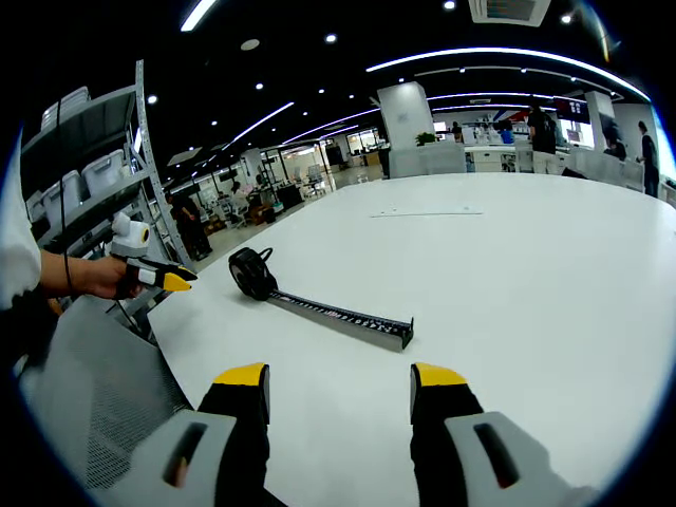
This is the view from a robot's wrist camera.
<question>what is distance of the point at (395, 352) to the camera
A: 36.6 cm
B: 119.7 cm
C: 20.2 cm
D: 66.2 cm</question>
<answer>C</answer>
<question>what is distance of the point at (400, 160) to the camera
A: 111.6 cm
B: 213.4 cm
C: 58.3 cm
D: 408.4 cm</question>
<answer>A</answer>
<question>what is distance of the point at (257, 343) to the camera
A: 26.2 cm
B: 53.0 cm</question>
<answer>A</answer>
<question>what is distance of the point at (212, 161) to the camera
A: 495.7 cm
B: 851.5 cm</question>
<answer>A</answer>
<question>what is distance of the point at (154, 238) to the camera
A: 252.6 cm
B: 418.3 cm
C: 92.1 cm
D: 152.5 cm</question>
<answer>C</answer>
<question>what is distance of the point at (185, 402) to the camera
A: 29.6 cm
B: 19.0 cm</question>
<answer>B</answer>
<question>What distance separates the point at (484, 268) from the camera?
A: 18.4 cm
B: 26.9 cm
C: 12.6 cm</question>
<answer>B</answer>
